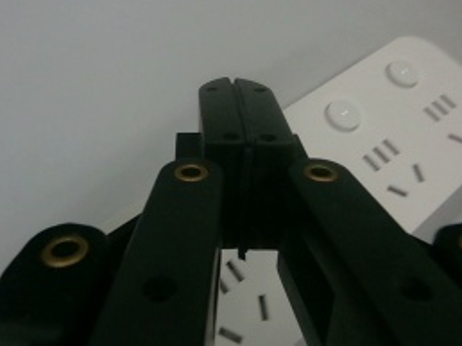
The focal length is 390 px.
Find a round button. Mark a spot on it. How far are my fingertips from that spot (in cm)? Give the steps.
Where the fingertips would meet: pixel (221, 114), depth ≈ 10.8 cm
Round button: pixel (342, 113), depth ≈ 16.6 cm
Ahead = object depth − fingertip depth = 16.6 − 10.8 = 5.8 cm
Right of the fingertips ≈ 5.4 cm
Down from the fingertips ≈ -0.3 cm
Distance = √(ahead² + right² + down²) = √(5.8² + 5.4² + (-0.3)²) = 7.9 cm
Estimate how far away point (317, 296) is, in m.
0.066
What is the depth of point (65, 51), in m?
0.210
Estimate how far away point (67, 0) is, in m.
0.230
